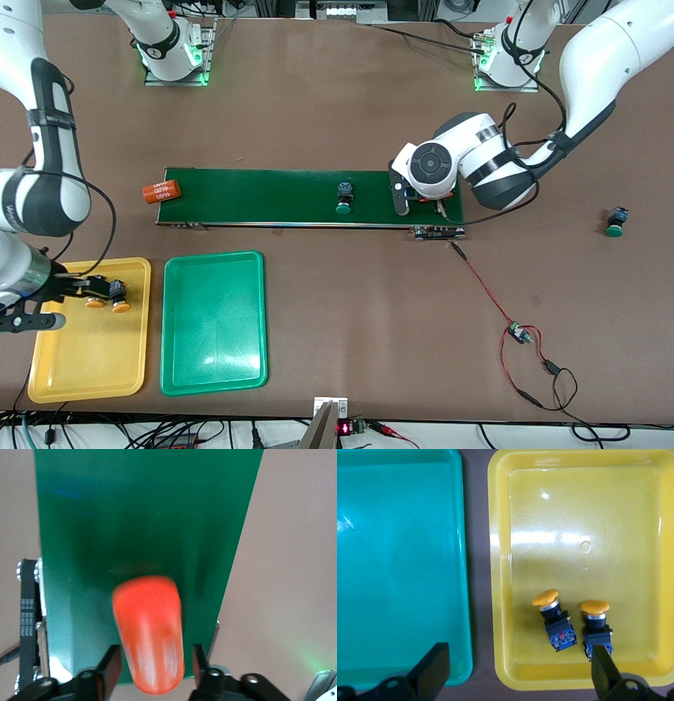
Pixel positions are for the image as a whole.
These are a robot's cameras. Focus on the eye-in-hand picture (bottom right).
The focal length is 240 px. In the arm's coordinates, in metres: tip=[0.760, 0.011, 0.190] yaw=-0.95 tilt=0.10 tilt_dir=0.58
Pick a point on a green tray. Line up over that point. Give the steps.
Green tray: pixel (374, 662)
Going straight down, the gripper lands at: (529, 602)
Error right in the picture ≈ -0.231 m
Error up in the picture ≈ -0.086 m
Picture right, in the arm's axes = (cos(yaw), sin(yaw)) = (cos(-0.95), sin(-0.95)) = (0.582, -0.813)
Picture up, in the arm's axes = (-sin(yaw), cos(yaw)) = (0.813, 0.582)
Move = error right × picture right + error up × picture up = -0.231 × (0.582, -0.813) + (-0.086) × (0.813, 0.582) = (-0.204, 0.138) m
New position = tip + move = (0.760, 0.011) + (-0.204, 0.138) = (0.556, 0.149) m
Length of the move = √((-0.204)² + 0.138²) = 0.246 m
Lined up already (within 0.02 m)? 0.246 ≥ 0.02, so no
